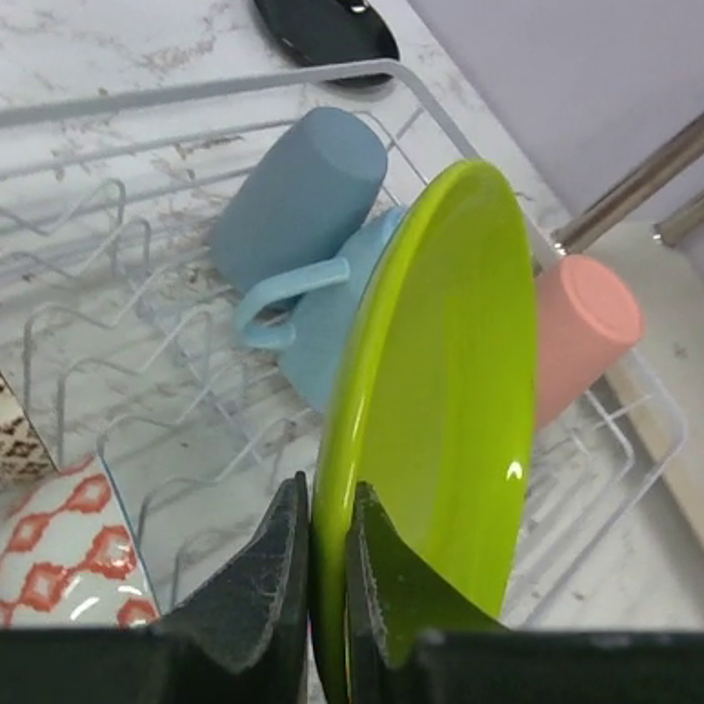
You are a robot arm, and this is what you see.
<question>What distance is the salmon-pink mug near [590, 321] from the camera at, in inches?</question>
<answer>14.4 inches.</answer>
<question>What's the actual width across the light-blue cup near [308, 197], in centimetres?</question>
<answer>6.6 centimetres.</answer>
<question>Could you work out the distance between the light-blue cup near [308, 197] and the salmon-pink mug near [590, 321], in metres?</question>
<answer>0.160 metres.</answer>
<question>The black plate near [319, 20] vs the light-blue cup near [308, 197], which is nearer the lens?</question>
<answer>The light-blue cup.</answer>
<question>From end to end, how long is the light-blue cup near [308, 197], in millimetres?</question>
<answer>119 millimetres.</answer>
